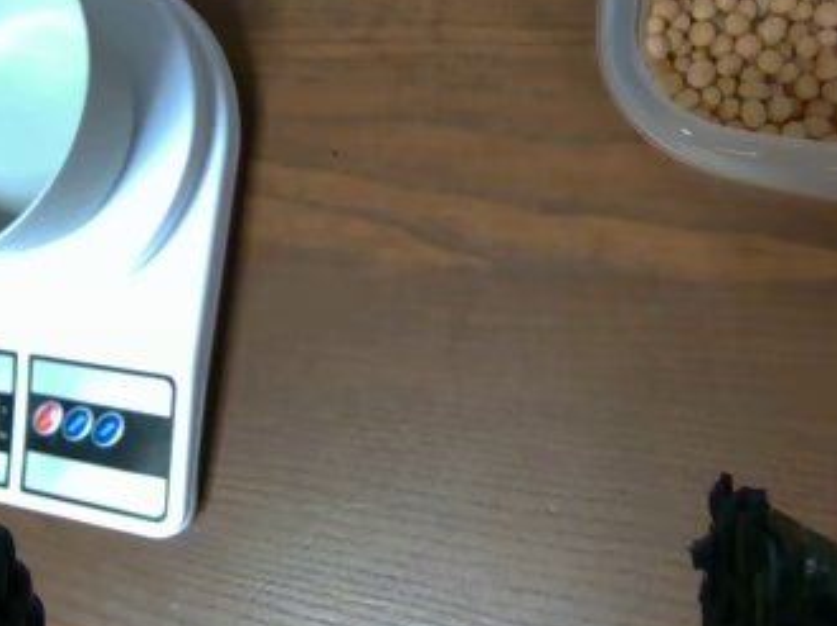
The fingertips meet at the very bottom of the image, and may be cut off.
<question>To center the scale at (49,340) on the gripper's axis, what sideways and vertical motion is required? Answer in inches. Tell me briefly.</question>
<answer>Move the gripper 4.6 inches left and 3.1 inches down.</answer>
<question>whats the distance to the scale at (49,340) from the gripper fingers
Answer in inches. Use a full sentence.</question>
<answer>The scale is located 10.1 inches from the end effector's fingertips.</answer>
